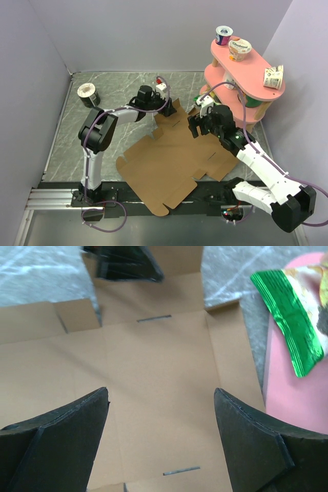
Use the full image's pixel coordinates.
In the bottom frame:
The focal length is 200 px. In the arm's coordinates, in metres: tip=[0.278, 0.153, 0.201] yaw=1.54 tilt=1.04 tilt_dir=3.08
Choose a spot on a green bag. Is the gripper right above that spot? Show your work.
Green bag: pixel (292, 323)
Going straight down, the gripper lands at: (160, 397)
Gap right in the image ~ 0.193 m
Gap up in the image ~ 0.106 m
Image right, in the arm's axes = (cos(yaw), sin(yaw)) = (cos(1.54), sin(1.54)) = (0.031, 1.000)
Image up, in the arm's axes = (-sin(yaw), cos(yaw)) = (-1.000, 0.031)
Move = gap right * image right + gap up * image up = 0.193 * (0.031, 1.000) + 0.106 * (-1.000, 0.031) = (-0.100, 0.196) m
New position = tip + move = (0.278, 0.153) + (-0.100, 0.196) = (0.178, 0.349) m
Length of the move = sqrt((-0.100)**2 + 0.196**2) = 0.220 m
Lined up (within 0.02 m)? 0.220 >= 0.02, so no
